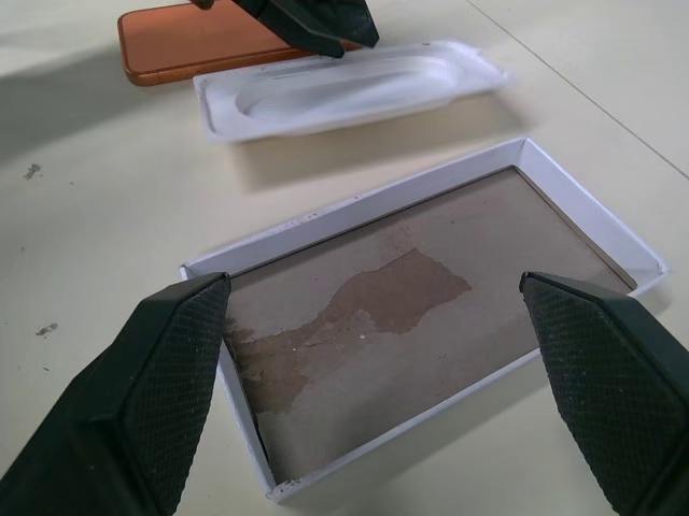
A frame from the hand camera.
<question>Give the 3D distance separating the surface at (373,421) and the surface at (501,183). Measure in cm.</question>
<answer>14.5</answer>
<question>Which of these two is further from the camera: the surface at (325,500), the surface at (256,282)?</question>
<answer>surface at (256,282)</answer>
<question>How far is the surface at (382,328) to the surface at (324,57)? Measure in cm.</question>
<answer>18.6</answer>
